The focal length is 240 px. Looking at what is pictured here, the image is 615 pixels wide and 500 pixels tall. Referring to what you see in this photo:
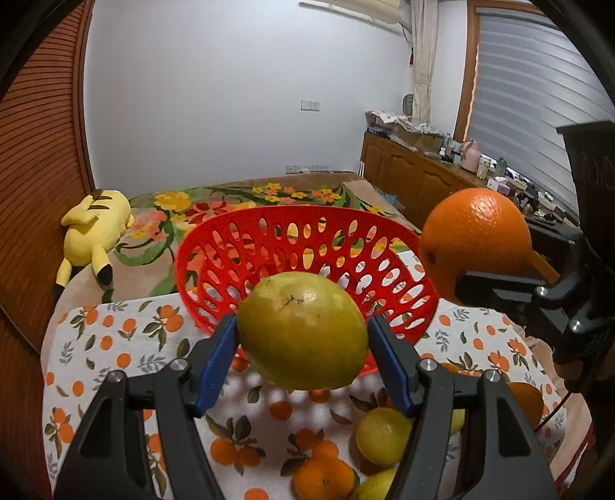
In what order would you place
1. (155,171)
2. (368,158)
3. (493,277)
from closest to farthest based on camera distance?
(493,277)
(155,171)
(368,158)

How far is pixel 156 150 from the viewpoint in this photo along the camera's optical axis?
4.928ft

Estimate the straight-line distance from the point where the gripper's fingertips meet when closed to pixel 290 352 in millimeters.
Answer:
41

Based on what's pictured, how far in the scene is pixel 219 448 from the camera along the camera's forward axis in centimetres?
14.5

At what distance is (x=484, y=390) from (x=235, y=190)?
127.0 centimetres

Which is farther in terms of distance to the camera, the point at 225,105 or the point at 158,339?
the point at 225,105

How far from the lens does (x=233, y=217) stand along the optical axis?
26.8cm

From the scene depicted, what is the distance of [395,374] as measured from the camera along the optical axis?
0.076m

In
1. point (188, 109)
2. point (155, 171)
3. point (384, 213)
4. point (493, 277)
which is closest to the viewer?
point (493, 277)

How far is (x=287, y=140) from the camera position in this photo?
1887 millimetres

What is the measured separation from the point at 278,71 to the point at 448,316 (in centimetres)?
199.2

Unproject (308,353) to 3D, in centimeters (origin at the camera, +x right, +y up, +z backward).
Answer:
(0.1, -3.9, -9.0)

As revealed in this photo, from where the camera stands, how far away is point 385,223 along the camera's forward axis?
28.4 centimetres

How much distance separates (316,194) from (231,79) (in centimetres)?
121.2

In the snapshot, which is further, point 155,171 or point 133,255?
point 155,171

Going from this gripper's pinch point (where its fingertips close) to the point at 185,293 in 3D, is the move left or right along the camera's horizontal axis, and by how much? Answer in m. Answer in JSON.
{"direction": "left", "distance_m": 0.090}

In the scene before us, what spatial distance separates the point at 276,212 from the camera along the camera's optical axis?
0.998ft

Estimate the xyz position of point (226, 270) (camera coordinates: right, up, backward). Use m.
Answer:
(-0.088, -0.016, -0.253)

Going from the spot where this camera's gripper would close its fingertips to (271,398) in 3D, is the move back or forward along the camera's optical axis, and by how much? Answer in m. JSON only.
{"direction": "forward", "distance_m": 0.064}

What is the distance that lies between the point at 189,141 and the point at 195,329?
1.856 meters

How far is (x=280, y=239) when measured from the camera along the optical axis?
313 millimetres

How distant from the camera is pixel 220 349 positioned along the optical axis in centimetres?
8.6

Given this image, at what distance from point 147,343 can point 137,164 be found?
1.970m

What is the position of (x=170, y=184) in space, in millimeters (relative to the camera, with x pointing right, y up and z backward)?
(-1168, 613, -1729)

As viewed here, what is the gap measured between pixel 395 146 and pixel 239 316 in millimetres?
2008

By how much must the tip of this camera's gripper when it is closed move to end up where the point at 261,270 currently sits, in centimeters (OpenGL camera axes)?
(-5.7, 1.5, -17.3)

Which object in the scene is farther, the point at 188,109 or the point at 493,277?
the point at 188,109
